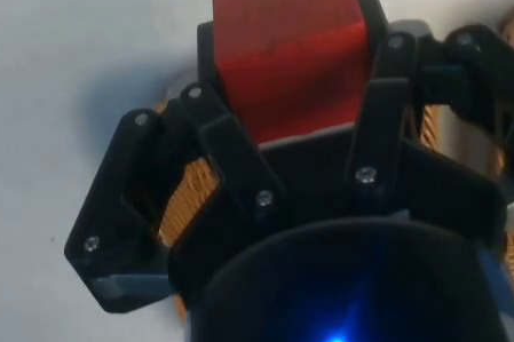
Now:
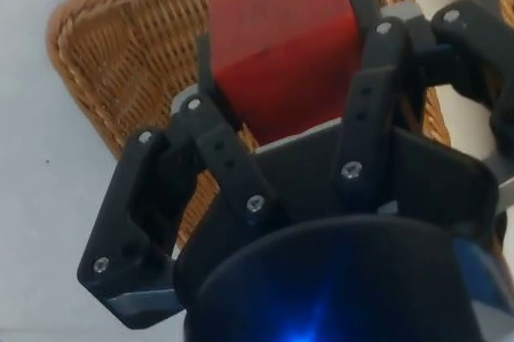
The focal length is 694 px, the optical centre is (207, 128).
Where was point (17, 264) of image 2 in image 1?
out of view
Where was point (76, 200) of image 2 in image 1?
[70, 276]
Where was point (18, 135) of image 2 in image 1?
[32, 214]
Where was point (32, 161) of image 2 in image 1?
[38, 239]
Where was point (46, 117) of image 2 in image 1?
[64, 198]
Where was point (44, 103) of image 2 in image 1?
[66, 186]
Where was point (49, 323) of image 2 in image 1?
out of view
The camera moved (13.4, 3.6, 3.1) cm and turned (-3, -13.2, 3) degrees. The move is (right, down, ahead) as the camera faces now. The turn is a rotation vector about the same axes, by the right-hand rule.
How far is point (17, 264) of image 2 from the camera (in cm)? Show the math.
In image 1: out of view, so can't triangulate
Depth: about 62.2 cm
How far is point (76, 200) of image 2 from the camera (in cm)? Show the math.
In image 1: (70, 276)
Lens distortion: small
Without the rotation = (70, 276) rotated by (3, 13.2, -3) degrees = (239, 239)
Shift in x = 239 - 76 = 163 px
Pixels from centre = 239 - 207 = 32 px
Depth = (focal length * move right - pixels from centre * move ahead) / shift = (694 * 13.4 - 32 * 3.1) / 163 = (9299.6 - 99.2) / 163 = 9200.4 / 163 = 56.4 cm
